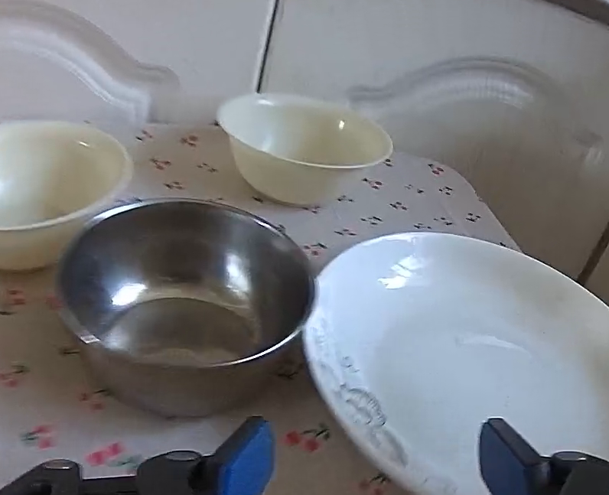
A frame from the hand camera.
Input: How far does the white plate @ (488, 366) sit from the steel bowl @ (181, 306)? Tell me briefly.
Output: About 14 cm.
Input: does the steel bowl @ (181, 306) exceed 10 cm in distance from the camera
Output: yes
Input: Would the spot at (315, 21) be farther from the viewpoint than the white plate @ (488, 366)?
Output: yes
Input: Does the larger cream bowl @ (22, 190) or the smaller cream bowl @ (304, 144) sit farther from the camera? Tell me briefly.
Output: Looks like the smaller cream bowl.
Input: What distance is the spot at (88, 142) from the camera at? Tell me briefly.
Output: Maybe 29 cm.
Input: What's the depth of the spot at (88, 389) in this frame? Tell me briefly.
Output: Approximately 19 cm.
